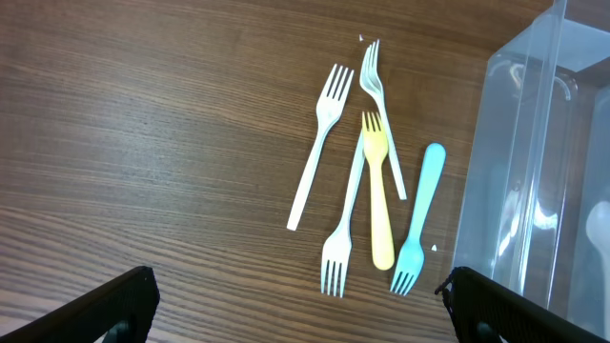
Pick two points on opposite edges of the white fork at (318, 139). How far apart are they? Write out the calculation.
Real span ≈ 17.6 cm
Endpoints: (289, 229), (343, 67)
Apparent span = √((343 − 289)² + (229 − 67)²) = 171 px
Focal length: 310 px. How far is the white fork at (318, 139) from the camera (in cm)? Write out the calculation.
Distance from the camera = focal length × real span ÷ apparent span = 310 × 17.6 ÷ 171 = 31.9 cm
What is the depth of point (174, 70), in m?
0.311
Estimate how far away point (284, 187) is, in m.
0.304
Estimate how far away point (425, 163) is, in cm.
31.5
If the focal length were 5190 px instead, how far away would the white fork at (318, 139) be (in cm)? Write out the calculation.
Distance from the camera = focal length × real span ÷ apparent span = 5190 × 17.6 ÷ 171 = 534.2 cm
